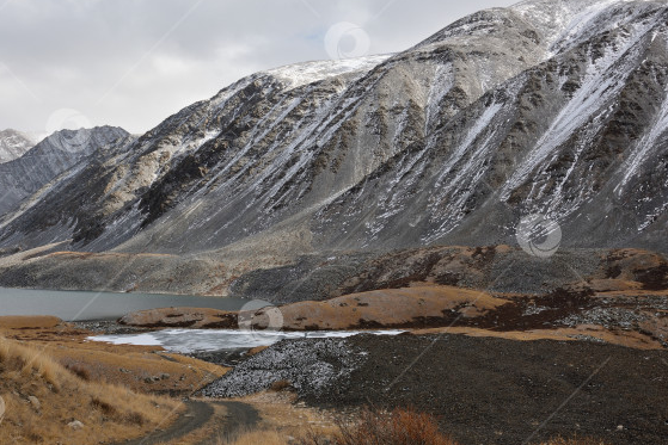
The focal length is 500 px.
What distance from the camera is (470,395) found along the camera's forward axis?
18.8 m

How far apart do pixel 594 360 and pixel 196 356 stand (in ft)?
83.7

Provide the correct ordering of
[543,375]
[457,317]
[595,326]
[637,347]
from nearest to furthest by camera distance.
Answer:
[543,375] → [637,347] → [595,326] → [457,317]

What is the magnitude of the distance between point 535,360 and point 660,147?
60.1 meters

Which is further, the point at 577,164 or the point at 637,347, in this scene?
the point at 577,164

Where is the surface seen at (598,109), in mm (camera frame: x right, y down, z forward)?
(41502, -17704, 80683)

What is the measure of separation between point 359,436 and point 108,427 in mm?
10073

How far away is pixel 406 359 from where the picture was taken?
24222 millimetres

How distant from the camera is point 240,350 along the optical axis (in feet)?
121

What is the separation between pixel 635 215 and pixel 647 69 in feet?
101

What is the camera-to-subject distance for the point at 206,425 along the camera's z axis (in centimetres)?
1578

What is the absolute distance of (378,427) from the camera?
645cm

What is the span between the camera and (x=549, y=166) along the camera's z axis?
78039mm

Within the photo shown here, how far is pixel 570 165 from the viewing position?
7600cm

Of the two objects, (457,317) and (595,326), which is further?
(457,317)

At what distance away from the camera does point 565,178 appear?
7481 centimetres

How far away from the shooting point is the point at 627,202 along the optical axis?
65261 mm

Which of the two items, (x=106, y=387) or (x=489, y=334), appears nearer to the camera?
(x=106, y=387)

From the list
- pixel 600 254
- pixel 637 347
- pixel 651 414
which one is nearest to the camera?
pixel 651 414

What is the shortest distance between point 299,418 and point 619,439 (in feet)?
34.4

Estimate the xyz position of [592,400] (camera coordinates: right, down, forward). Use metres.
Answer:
(8.89, 6.15, 17.14)

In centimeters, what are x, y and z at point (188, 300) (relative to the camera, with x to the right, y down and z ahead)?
(-2252, 1208, 7698)

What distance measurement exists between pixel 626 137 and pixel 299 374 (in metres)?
68.8
